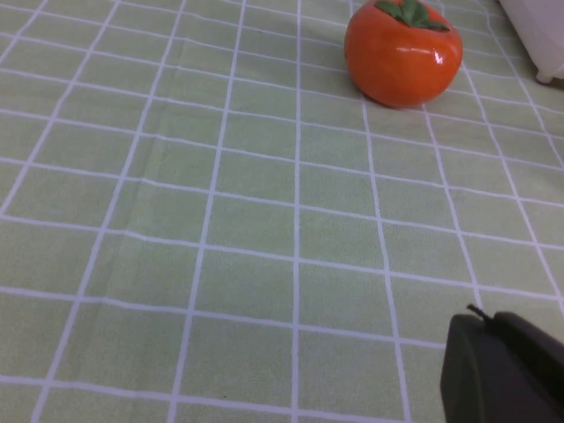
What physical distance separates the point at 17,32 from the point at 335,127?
0.719 ft

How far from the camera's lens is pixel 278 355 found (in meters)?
0.222

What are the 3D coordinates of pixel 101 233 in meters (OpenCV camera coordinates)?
(-0.085, 0.010, 0.249)

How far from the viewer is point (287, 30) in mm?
429

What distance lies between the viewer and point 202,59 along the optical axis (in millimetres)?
374

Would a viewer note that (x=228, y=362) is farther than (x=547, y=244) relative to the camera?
No

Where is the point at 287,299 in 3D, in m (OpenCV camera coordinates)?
(0.003, 0.040, 0.243)

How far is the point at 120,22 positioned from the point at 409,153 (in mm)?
227

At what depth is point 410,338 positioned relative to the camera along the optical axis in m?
0.241

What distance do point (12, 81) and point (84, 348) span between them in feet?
0.622

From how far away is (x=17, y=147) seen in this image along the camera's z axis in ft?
0.915

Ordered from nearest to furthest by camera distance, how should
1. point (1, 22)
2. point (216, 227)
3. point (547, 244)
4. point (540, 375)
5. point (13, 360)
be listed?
1. point (540, 375)
2. point (13, 360)
3. point (216, 227)
4. point (547, 244)
5. point (1, 22)

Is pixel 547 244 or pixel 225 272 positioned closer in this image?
pixel 225 272

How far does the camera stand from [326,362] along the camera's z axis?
22.4 cm

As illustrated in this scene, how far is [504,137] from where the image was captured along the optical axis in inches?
14.88

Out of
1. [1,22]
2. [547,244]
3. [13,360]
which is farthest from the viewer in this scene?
[1,22]

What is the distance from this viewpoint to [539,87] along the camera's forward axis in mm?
443

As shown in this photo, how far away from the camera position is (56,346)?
0.206 metres

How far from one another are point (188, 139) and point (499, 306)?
0.628 feet

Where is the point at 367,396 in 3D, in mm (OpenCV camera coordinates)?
(35, 76, 217)

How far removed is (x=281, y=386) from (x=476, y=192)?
18.6 centimetres

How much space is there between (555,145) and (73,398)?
1.155 feet
